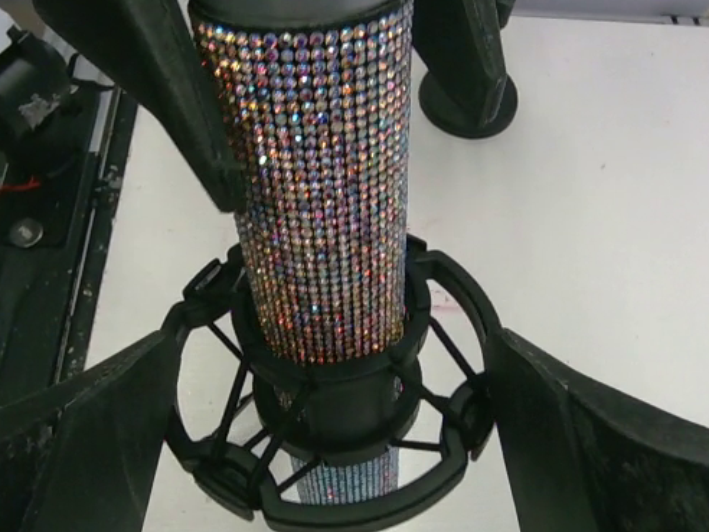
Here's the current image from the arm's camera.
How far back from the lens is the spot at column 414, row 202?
About 577 millimeters.
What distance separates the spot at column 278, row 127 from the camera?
Approximately 101 millimeters.
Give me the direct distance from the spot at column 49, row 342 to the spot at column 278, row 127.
Approximately 479 millimeters.
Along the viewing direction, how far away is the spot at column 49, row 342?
The spot at column 49, row 342 sits about 495 millimeters away.
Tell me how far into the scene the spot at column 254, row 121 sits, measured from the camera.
About 100 millimeters from the camera.
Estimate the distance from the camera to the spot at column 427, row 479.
Around 133 millimeters.
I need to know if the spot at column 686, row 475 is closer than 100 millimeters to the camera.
Yes
